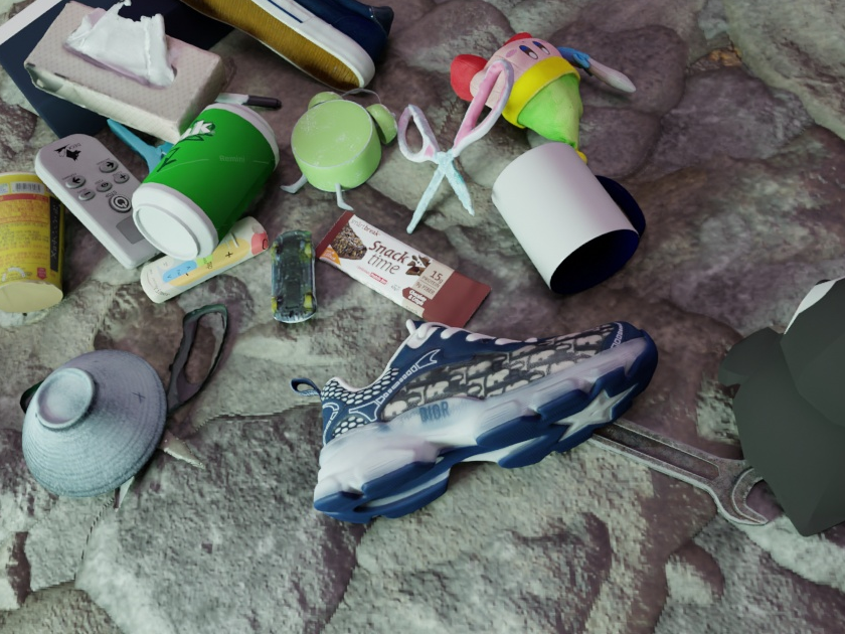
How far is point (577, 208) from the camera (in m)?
0.715
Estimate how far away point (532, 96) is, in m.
0.776
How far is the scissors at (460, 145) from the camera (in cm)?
80.8
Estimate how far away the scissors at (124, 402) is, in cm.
82.1
